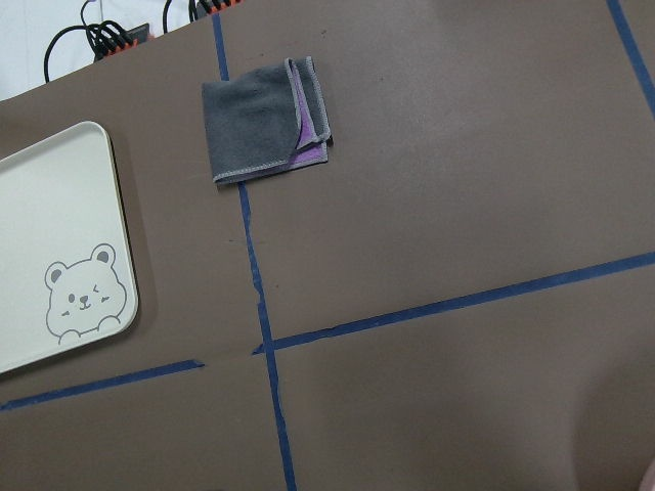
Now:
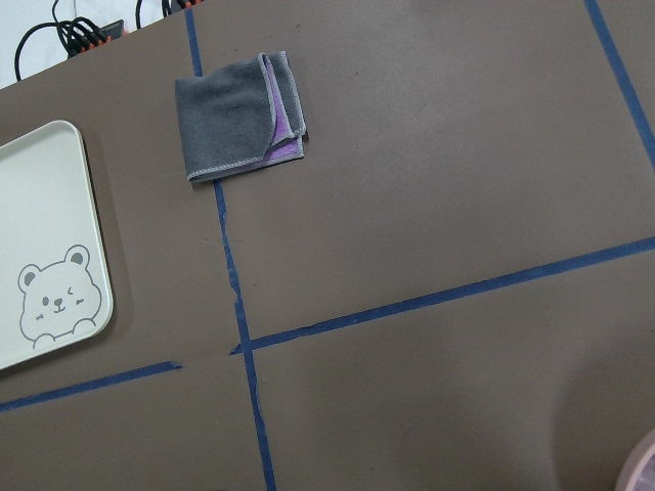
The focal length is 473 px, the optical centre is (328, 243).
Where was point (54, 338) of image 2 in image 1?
[80, 334]
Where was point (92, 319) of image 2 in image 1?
[117, 317]
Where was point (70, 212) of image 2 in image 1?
[96, 211]
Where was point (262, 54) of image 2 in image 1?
[288, 59]
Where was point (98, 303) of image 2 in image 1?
[123, 301]
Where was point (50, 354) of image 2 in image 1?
[75, 350]
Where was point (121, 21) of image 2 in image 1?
[147, 25]
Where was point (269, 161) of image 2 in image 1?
[294, 164]
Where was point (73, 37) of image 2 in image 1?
[100, 40]
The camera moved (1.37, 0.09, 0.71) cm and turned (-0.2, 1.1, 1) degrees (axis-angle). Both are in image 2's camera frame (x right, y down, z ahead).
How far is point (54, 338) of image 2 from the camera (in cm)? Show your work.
Same point in image 1: (80, 334)
Lens distortion: small
Without the rotation = (80, 334) rotated by (0.2, -1.1, -1) degrees = (70, 338)
Parallax in x = 70 - 54 = 16 px
Pixels from centre = 70 - 328 = -258 px
Depth = (focal length × move right - pixels from centre × move ahead) / parallax = (473 × 1.37 - (-258) × 0.71) / 16 = (648.01 - (-183.18)) / 16 = 831.19 / 16 = 51.9 cm
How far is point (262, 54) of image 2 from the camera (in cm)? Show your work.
Same point in image 1: (288, 59)
Lens distortion: small
Without the rotation = (288, 59) rotated by (0.2, -1.1, -1) degrees = (276, 58)
Parallax in x = 276 - 262 = 14 px
Pixels from centre = 276 - 328 = -52 px
Depth = (focal length × move right - pixels from centre × move ahead) / parallax = (473 × 1.37 - (-52) × 0.71) / 14 = (648.01 - (-36.92)) / 14 = 684.93 / 14 = 48.9 cm
